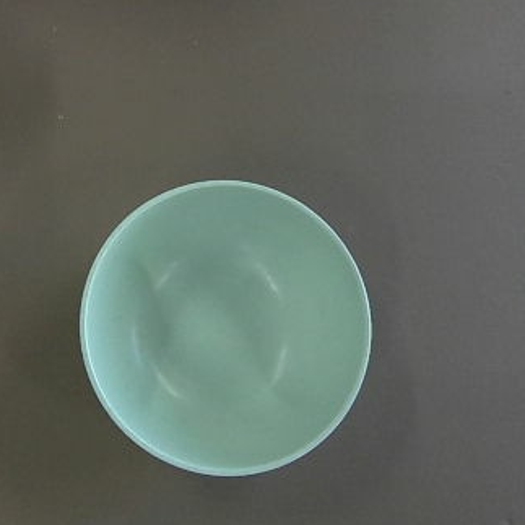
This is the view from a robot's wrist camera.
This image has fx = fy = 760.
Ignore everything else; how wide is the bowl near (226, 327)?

Maybe 13.5 centimetres.

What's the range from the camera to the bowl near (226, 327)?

Approximately 39.8 centimetres.

